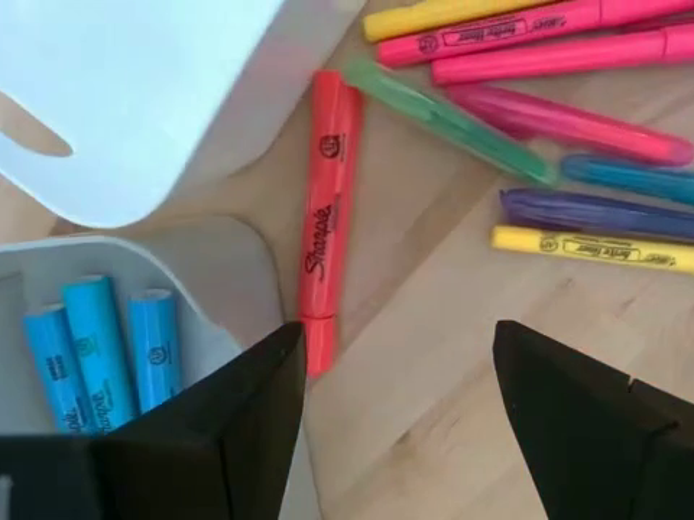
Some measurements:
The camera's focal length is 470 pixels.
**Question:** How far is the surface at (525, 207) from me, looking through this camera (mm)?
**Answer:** Around 170mm.

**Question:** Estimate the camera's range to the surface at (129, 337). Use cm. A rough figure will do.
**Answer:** 22cm or so.

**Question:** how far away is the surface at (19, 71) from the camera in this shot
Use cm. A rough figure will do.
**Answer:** Around 15cm.

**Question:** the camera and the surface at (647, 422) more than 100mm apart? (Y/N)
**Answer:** N

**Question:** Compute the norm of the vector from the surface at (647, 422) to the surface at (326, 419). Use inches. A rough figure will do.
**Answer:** About 7in.

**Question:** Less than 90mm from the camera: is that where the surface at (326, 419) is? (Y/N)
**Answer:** N

